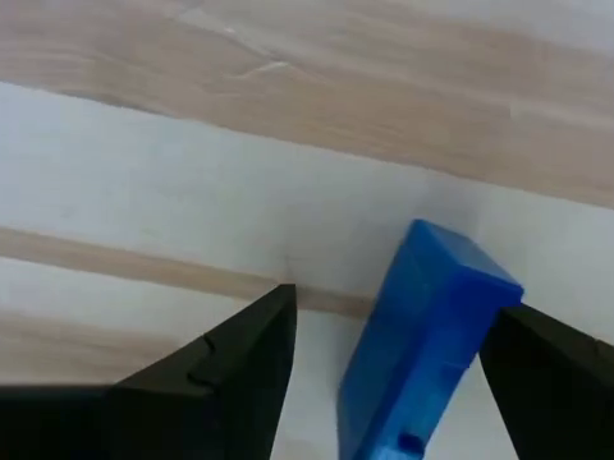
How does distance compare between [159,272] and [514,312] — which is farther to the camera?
[159,272]

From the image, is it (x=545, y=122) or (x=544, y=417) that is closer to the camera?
(x=544, y=417)

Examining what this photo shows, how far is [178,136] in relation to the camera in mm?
100

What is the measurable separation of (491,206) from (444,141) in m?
0.02

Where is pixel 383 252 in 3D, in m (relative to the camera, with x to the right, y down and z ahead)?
(0.020, 0.006, 0.107)

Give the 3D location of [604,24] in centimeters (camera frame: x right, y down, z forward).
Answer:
(6.9, -4.8, 9.0)

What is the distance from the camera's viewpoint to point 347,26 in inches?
3.63

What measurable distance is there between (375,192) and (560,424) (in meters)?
0.06

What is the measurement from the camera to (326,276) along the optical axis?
4.29 inches

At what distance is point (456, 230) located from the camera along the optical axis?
10.4 centimetres

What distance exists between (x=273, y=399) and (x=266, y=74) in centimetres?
7.1

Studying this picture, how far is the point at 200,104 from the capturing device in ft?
0.32

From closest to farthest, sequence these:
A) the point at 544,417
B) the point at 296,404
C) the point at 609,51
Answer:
the point at 544,417, the point at 609,51, the point at 296,404

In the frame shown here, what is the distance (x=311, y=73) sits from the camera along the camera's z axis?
9.5 centimetres

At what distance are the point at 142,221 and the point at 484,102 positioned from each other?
3.47 inches

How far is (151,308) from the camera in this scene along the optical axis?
0.370 feet

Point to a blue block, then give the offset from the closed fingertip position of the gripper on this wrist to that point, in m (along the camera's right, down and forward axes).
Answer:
[430, 334], offset (0.005, 0.003, -0.023)

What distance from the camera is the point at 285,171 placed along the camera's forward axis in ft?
0.33
